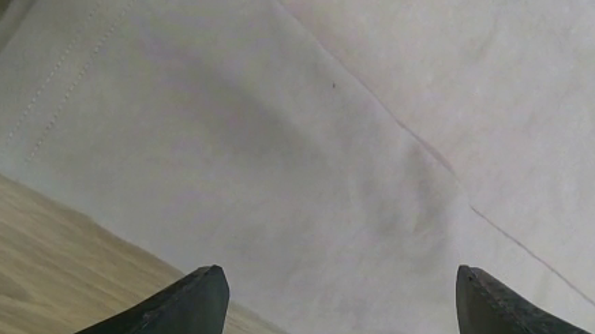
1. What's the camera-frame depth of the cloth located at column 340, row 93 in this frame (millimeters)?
198mm.
